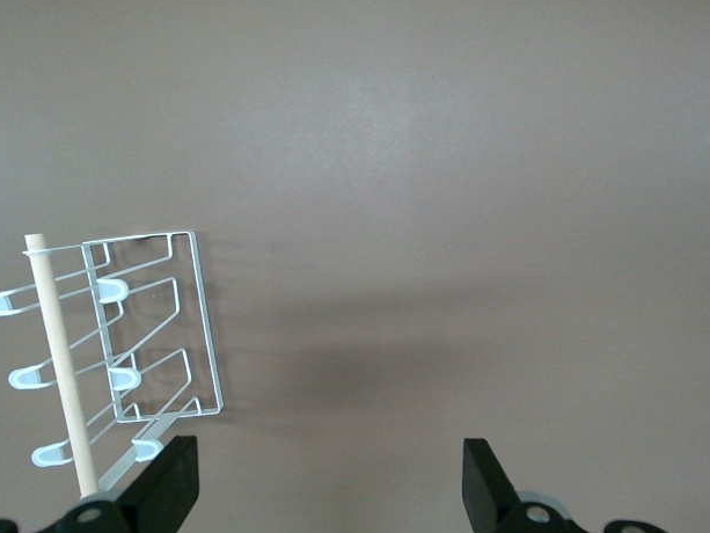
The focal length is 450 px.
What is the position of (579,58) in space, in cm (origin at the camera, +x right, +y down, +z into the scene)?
(24.5, -22.7, 48.6)

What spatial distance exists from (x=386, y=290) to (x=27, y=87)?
46.6 centimetres

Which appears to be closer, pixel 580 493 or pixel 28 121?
pixel 28 121

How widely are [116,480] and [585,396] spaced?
20.48 inches

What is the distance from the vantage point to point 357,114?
1.649ft

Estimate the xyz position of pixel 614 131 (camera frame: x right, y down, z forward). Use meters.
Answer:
(0.290, -0.151, 0.496)

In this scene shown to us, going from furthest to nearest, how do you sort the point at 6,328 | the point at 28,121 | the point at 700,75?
1. the point at 6,328
2. the point at 28,121
3. the point at 700,75

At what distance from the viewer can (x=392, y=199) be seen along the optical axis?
515mm

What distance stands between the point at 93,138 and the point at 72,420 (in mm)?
313

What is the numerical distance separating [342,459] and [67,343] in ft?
1.12

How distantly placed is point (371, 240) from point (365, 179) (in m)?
0.07

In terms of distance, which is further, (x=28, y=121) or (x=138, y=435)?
(x=138, y=435)

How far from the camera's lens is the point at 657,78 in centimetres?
48.6

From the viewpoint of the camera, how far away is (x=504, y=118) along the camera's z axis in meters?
0.50

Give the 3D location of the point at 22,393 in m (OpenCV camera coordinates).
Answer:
(-0.418, 0.160, 0.564)

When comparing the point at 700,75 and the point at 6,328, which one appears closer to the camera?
the point at 700,75

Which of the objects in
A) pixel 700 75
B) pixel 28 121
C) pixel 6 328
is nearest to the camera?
pixel 700 75

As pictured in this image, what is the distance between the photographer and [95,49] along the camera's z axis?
19.75 inches

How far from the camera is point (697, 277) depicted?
51.6cm

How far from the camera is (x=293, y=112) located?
1.656 ft

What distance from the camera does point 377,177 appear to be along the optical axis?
0.51 m

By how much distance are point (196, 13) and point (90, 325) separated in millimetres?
382

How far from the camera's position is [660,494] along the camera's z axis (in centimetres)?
55.5
